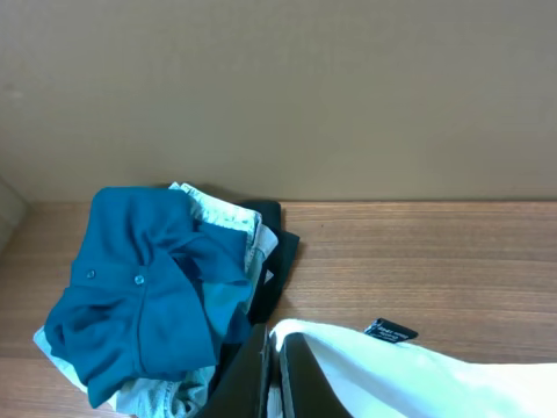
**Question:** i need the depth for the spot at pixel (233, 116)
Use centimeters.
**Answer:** about 47.2 centimeters

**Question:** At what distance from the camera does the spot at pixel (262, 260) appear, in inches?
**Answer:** about 19.6 inches

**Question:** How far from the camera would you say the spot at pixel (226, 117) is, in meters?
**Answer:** about 0.475 meters

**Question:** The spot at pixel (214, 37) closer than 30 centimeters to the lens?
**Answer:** no

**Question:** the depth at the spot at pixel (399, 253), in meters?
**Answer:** about 0.522 meters

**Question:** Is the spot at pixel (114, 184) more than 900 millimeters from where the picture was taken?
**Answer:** no

